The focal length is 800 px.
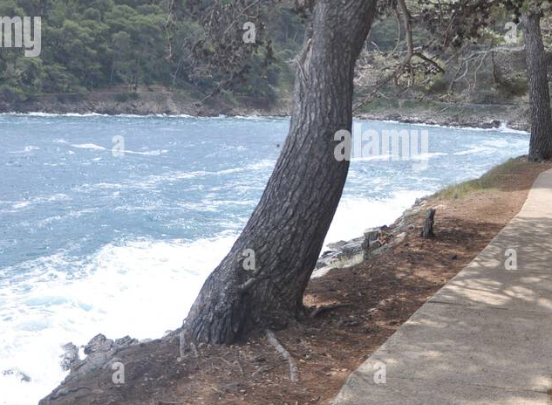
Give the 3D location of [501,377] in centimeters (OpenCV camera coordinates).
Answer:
(188, 146, 656)

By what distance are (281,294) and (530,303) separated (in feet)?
9.80

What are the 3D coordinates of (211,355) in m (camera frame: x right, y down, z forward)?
(-0.57, 1.39, 7.47)

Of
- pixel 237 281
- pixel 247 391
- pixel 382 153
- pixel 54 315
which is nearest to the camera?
pixel 247 391

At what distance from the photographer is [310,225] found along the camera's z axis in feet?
26.5

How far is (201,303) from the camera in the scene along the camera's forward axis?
8.08m

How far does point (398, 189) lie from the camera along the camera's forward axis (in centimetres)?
3029

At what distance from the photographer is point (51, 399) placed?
7141mm

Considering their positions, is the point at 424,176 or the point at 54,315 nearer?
the point at 54,315

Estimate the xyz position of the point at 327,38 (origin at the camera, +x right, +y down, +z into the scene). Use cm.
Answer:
(53, -167, 821)

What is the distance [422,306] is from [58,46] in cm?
7415

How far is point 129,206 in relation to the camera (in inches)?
1065

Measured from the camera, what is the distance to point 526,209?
15779 mm

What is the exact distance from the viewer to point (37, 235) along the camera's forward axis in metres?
22.8

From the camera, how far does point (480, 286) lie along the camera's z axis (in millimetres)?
9704

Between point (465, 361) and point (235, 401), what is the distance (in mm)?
2029

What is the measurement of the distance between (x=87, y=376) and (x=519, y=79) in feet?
117

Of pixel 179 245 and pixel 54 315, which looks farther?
pixel 179 245

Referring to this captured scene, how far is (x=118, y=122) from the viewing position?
234 feet

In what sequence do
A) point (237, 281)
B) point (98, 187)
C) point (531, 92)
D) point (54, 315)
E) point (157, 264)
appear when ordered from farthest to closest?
point (98, 187) > point (531, 92) > point (157, 264) > point (54, 315) > point (237, 281)

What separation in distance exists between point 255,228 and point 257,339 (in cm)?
112

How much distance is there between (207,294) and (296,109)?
2.10m
